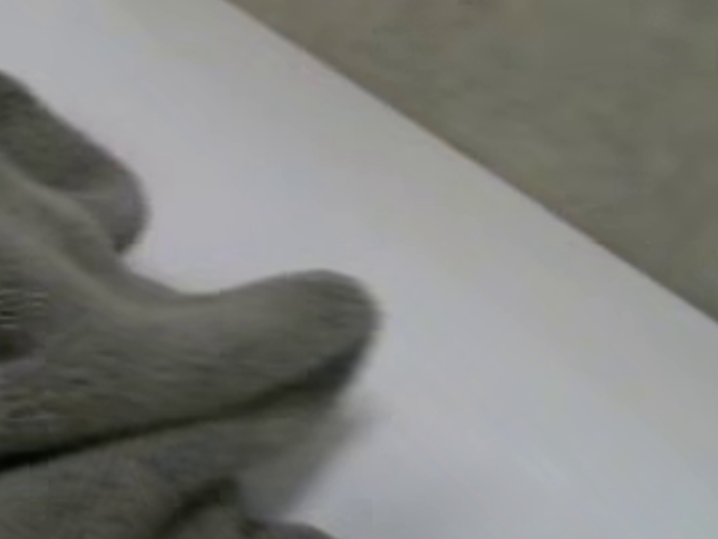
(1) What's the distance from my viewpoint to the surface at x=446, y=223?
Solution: 66.1 centimeters
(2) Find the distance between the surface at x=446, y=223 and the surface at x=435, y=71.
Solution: 16.9 centimeters
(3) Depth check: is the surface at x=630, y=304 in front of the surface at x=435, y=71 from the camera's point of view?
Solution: yes
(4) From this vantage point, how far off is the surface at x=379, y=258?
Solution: 58.7 centimeters
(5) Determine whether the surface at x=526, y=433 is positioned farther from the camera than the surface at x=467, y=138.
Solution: no
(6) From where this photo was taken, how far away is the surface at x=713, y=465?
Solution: 53.2 centimeters
